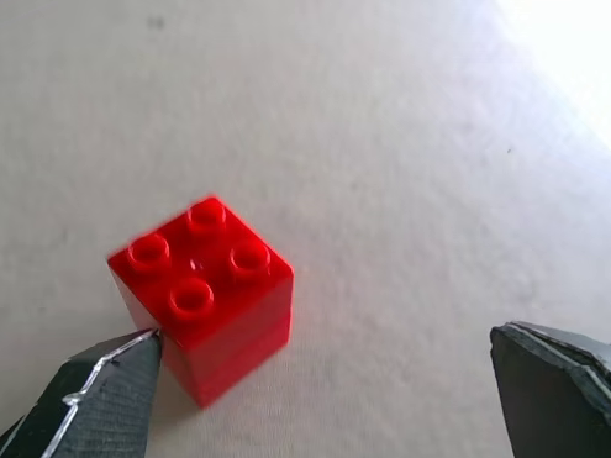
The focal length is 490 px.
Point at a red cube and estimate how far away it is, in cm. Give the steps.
Position in the image: (200, 278)
Edge pixels: (161, 329), (267, 244)
Size in the image = √((267 - 161)² + (329 - 244)²) = 136 px
Real size ≈ 2.9 cm
Depth = focal length × real size / size in the image = 490 × 2.9 / 136 = 10.4 cm
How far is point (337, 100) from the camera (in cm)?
20.2
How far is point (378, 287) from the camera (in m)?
0.155
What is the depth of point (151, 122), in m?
0.188
